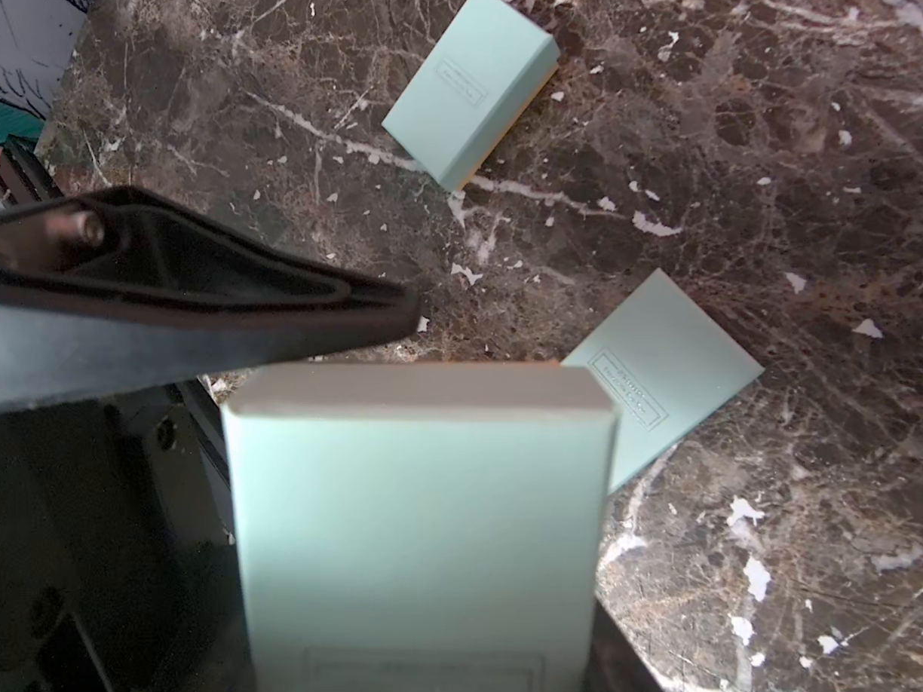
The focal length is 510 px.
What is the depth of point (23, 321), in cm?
7.1
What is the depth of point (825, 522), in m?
0.20
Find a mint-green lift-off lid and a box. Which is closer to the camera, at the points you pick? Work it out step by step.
Mint-green lift-off lid: at (479, 79), depth ~ 24.9 cm
Box: at (419, 481), depth ~ 6.8 cm
Comparison: 6.8 < 24.9
Closer to the camera: box
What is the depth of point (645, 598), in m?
0.22
